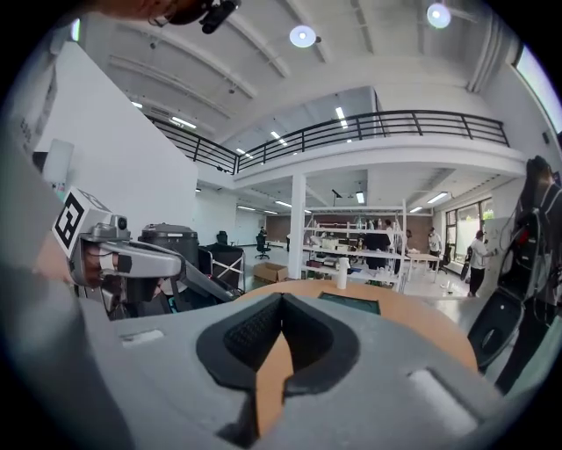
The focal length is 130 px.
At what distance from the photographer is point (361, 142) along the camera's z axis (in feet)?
6.318

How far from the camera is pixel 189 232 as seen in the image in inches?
41.70

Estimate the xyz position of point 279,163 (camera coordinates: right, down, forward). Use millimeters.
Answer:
(-59, -1372, 2877)

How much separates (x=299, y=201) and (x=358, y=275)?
1.831 meters

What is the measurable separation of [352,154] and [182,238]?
9.072 feet

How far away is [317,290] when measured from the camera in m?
0.717

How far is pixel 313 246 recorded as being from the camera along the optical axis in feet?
8.751

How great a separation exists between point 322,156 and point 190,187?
2373mm

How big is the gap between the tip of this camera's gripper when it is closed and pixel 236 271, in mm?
1584

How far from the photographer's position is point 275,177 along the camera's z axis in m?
3.011

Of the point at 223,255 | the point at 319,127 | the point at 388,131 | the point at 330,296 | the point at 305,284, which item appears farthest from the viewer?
the point at 319,127

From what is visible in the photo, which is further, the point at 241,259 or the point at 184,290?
the point at 241,259

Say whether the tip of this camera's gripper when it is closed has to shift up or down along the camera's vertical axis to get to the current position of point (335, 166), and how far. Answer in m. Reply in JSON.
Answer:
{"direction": "up", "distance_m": 1.116}

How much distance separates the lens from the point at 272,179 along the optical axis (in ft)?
10.101

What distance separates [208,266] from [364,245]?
2775mm

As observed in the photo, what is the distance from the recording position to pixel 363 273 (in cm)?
224.8

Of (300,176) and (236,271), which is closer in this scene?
(236,271)

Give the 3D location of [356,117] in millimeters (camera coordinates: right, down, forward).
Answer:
(1567, -2237, 2118)

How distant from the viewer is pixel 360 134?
6.860ft

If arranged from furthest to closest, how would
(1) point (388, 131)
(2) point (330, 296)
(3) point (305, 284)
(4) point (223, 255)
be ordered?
(1) point (388, 131) > (4) point (223, 255) > (3) point (305, 284) > (2) point (330, 296)

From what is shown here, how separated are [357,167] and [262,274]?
2.725 metres

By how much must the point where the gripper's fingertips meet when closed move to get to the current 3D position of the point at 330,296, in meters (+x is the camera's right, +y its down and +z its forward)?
(0.208, 0.249, 0.386)

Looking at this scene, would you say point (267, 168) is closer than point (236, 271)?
No

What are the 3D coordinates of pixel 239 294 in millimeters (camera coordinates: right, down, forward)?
(-250, 414, 699)

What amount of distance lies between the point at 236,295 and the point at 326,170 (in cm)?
252.3

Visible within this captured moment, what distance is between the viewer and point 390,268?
7.030 ft

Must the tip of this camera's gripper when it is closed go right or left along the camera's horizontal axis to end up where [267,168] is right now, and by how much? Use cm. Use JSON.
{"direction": "left", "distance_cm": 35.5}
